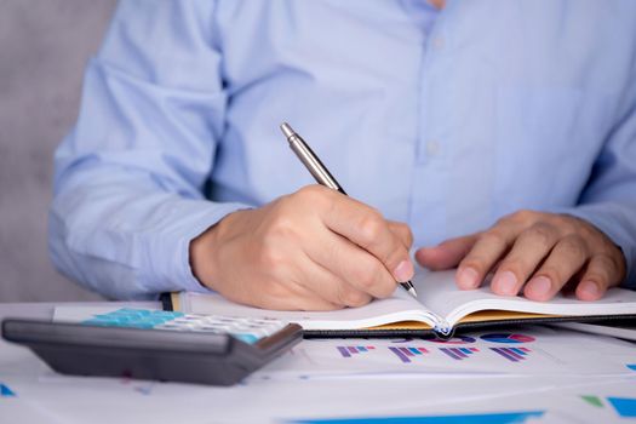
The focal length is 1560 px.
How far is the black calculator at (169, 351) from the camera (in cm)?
69.8
